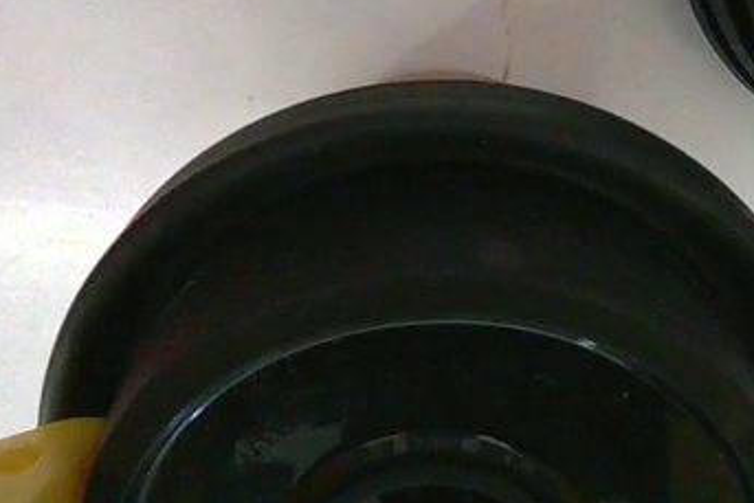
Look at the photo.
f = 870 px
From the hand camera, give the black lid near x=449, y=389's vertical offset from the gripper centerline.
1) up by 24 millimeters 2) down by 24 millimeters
1
